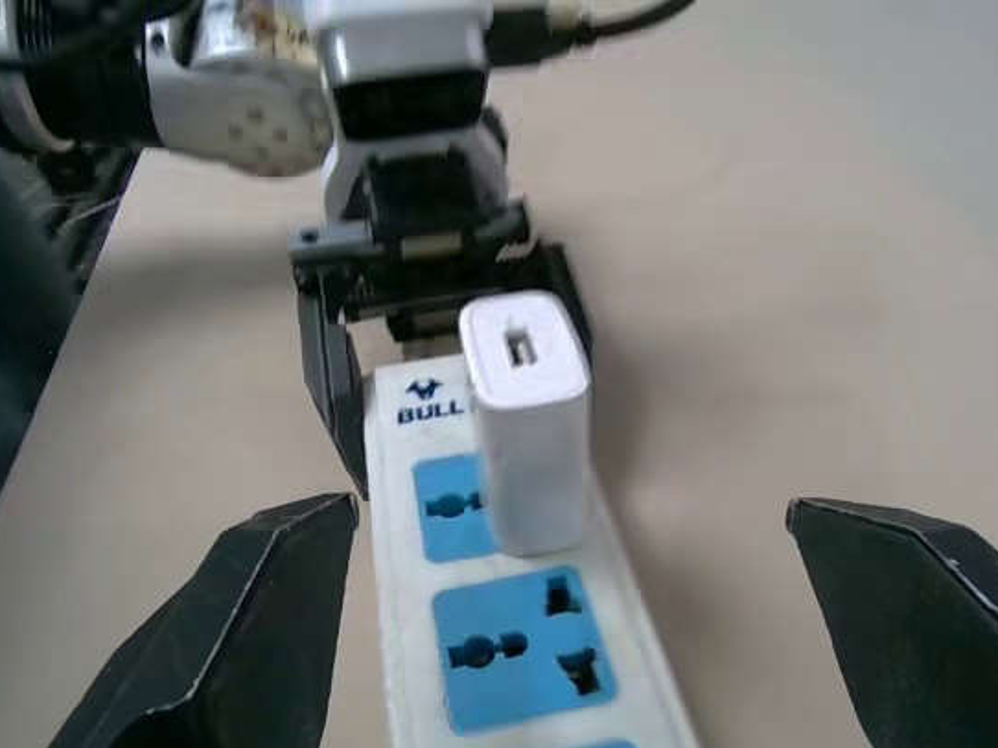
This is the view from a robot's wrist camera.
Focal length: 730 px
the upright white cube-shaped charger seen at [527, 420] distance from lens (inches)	6.1
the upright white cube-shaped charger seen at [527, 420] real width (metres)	0.025
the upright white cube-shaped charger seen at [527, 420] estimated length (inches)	2.5
